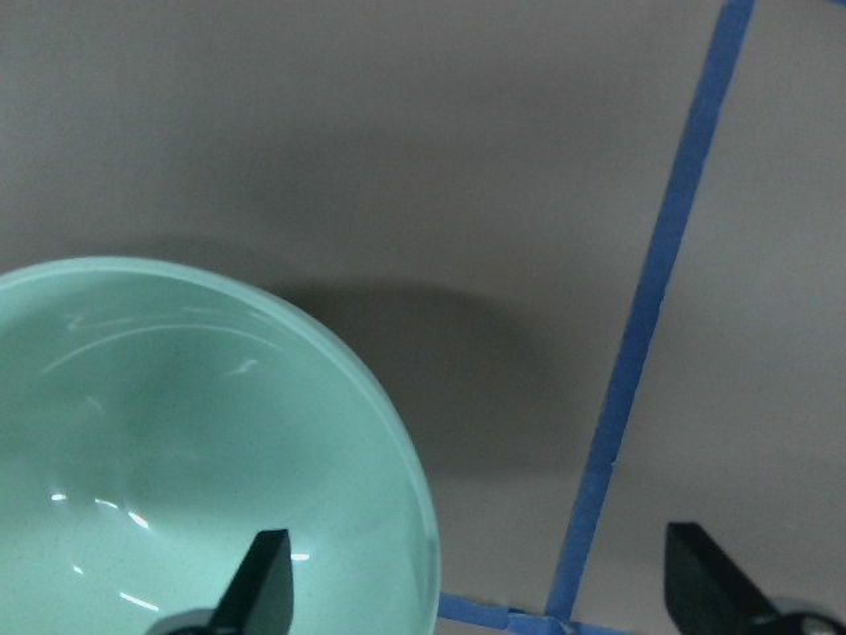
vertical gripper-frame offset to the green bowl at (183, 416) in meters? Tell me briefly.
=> Nudge it 0.019 metres up.
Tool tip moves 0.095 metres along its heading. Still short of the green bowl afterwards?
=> no
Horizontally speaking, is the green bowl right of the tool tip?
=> no
